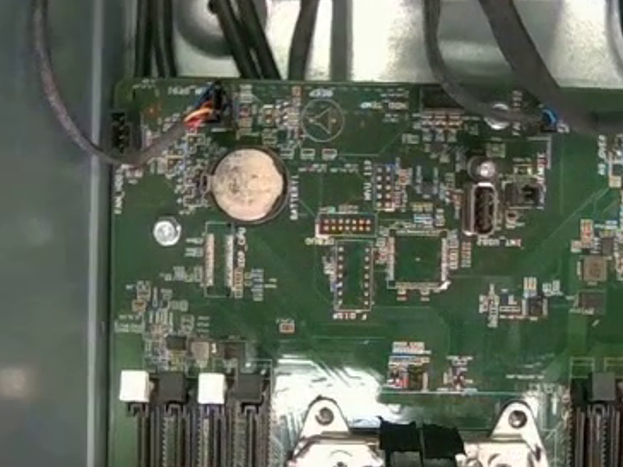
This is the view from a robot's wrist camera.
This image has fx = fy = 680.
Input: From where this photo was taken, how far away is the point at (464, 240)?
1. 29 centimetres
2. 20 centimetres
Output: 2.
Input: Checking: how far is the point at (52, 147) from my camera right now?
1. 17 centimetres
2. 25 centimetres
Output: 1.
Input: Please report the distance between the lens and the point at (481, 98).
1. 34 centimetres
2. 19 centimetres
Output: 2.
Input: How much distance lies between the point at (86, 254) and the point at (298, 76), point to point?
1. 15 centimetres
2. 8 centimetres
Output: 2.
Input: I need the actual distance from the point at (466, 320) to the point at (79, 317), not the on-screen one.
1. 4 centimetres
2. 6 centimetres
3. 11 centimetres
Output: 3.
Input: distance from camera to the point at (79, 317)?
1. 38 centimetres
2. 76 centimetres
3. 19 centimetres
Output: 3.
Input: If you measured straight from the point at (481, 98) to the point at (464, 240) with a ruler, what would you get?
1. 7 centimetres
2. 4 centimetres
Output: 2.
